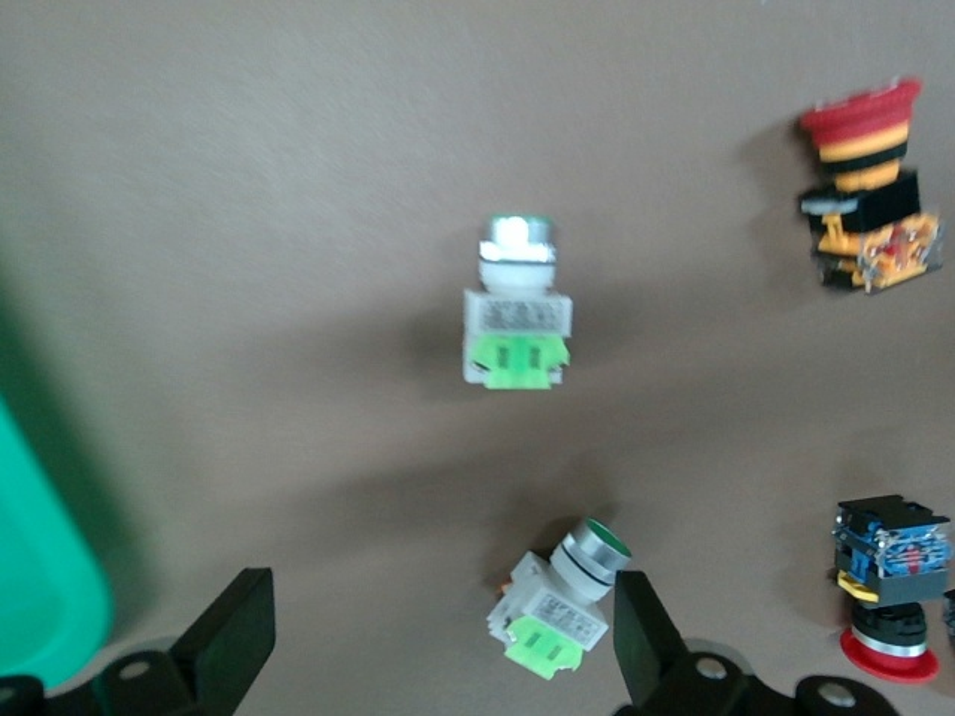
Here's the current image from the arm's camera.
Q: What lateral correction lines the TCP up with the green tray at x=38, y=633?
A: left by 157 mm
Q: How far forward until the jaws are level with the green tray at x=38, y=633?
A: roughly 49 mm
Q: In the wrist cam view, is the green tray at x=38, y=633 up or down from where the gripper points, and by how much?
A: down by 44 mm
